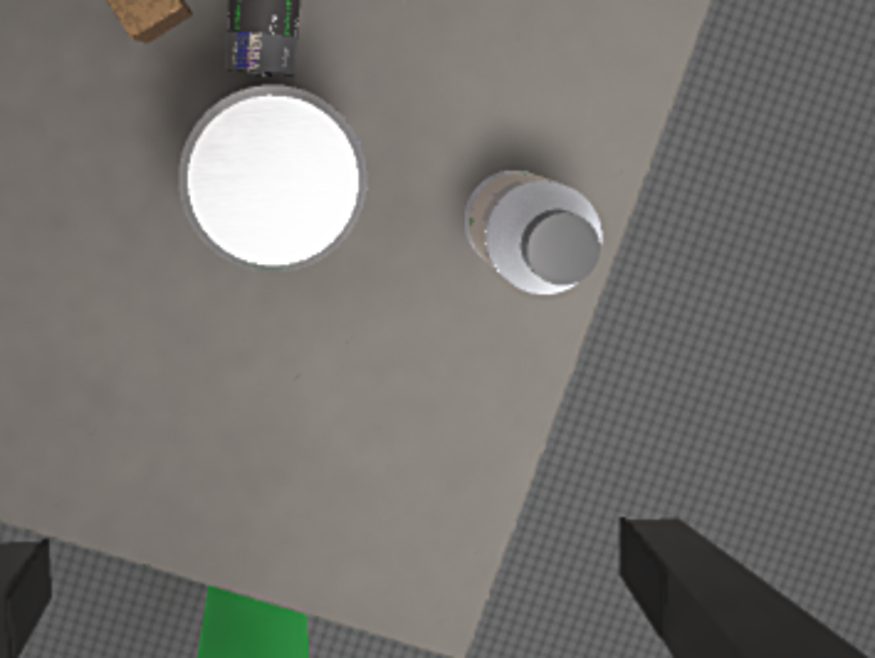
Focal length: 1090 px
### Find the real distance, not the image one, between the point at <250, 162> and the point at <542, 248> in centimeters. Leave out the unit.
12.3

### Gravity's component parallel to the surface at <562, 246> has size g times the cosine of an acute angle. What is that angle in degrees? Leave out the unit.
90

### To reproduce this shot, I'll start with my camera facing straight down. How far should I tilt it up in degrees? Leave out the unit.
15

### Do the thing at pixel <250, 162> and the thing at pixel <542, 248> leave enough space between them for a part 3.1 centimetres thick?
Yes

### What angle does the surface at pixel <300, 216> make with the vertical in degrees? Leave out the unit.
90

